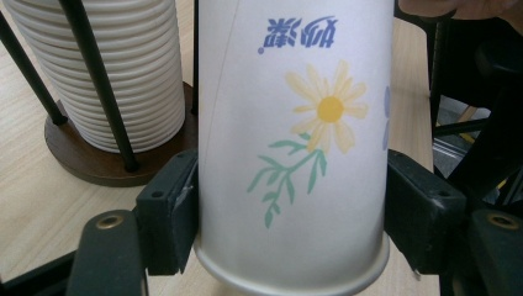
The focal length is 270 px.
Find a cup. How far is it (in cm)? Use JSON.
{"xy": [295, 153], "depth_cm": 5.5}
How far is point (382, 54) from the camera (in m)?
0.058
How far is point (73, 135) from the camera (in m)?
0.175
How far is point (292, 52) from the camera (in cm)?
5.2
